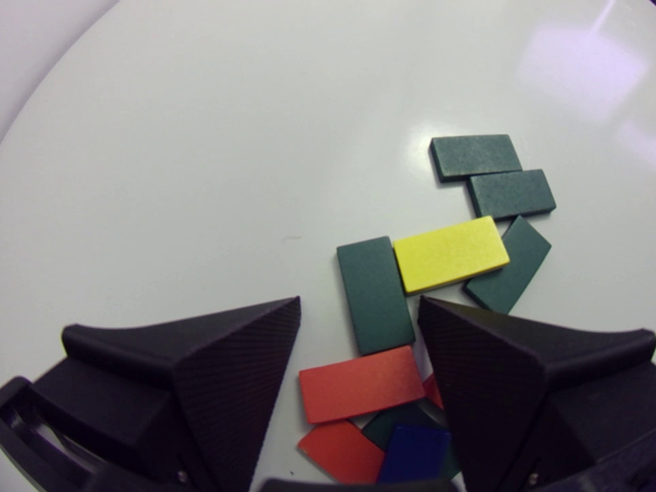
Between pixel 300,329 and pixel 391,449, the one lying at greater depth is pixel 300,329.
Between pixel 495,126 and pixel 254,82, the one lying at greater depth is pixel 254,82.
Between pixel 347,212 and pixel 246,319, the one lying at greater depth is pixel 347,212.
Taking depth into account, pixel 347,212 and pixel 254,82 are 9.7 centimeters apart.
